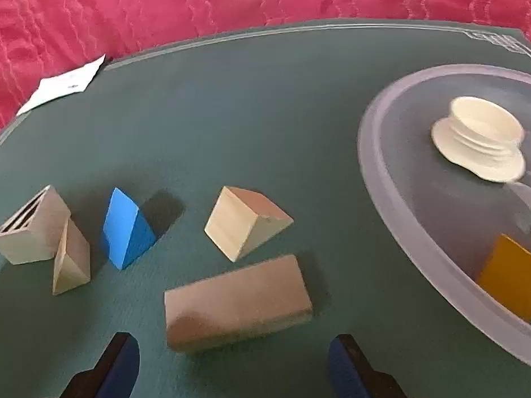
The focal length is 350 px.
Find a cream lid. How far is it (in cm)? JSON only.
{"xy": [480, 138], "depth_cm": 15.1}
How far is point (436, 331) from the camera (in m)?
0.121
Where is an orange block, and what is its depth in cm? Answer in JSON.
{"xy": [517, 285], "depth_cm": 9.6}
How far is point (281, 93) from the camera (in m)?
0.268
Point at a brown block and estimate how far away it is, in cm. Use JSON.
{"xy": [236, 305], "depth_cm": 13.8}
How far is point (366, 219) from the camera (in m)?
0.167
